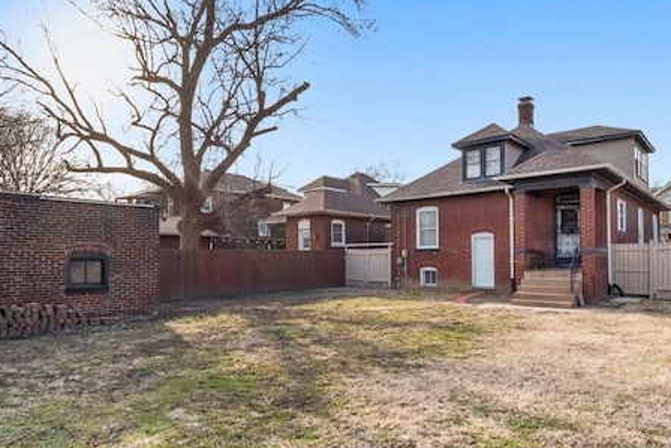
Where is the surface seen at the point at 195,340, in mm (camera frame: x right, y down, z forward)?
(-2616, 2212, 9125)

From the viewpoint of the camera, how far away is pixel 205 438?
4.12m

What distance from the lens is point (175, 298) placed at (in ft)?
56.1

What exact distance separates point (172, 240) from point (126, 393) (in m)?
26.1

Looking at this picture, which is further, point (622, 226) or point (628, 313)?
point (622, 226)

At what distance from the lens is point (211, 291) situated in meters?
18.1

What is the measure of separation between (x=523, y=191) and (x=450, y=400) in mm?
11747

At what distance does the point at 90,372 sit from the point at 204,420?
120 inches

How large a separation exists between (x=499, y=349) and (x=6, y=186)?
25.7 meters

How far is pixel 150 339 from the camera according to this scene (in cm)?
944

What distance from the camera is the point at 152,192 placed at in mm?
35442

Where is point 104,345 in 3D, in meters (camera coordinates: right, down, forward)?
(-4.17, 2.21, 8.88)

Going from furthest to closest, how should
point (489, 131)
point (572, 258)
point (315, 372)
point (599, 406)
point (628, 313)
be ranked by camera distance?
1. point (489, 131)
2. point (572, 258)
3. point (628, 313)
4. point (315, 372)
5. point (599, 406)

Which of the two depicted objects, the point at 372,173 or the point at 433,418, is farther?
the point at 372,173

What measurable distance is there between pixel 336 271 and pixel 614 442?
19.4 meters

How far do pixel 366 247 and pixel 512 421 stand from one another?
1902cm

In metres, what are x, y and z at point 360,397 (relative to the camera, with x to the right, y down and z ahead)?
(0.27, 1.91, 5.17)

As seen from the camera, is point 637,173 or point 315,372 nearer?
point 315,372

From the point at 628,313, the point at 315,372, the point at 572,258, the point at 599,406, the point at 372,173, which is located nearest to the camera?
the point at 599,406

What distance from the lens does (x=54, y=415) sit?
4912 millimetres

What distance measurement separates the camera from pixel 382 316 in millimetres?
11822

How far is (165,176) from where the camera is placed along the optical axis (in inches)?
704

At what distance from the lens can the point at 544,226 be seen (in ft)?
54.7
